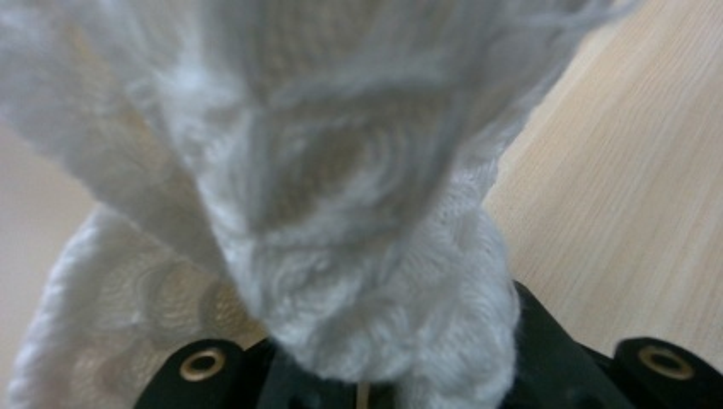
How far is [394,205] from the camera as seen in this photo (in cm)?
6.2

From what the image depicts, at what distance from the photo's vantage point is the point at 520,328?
6.8 cm

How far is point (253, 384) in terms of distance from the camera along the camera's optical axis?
0.064 meters

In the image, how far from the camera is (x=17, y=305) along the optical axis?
0.598 ft

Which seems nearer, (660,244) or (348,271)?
(348,271)

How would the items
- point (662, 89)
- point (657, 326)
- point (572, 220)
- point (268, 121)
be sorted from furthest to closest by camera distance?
point (662, 89), point (572, 220), point (657, 326), point (268, 121)

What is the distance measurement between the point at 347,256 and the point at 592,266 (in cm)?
13.9

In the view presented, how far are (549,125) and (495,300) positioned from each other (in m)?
0.166

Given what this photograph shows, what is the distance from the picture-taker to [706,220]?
15.8 centimetres

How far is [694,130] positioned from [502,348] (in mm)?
198

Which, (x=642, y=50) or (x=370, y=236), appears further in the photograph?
(x=642, y=50)

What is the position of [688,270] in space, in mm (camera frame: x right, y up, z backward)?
(133, -27, -149)

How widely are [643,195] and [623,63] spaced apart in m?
0.092

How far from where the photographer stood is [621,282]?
0.150m

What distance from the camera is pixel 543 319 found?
70mm

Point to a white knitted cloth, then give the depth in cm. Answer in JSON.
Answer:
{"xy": [341, 212], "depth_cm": 6.0}

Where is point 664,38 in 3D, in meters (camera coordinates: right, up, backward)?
(0.180, 0.099, -0.219)

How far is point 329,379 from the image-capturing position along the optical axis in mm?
59
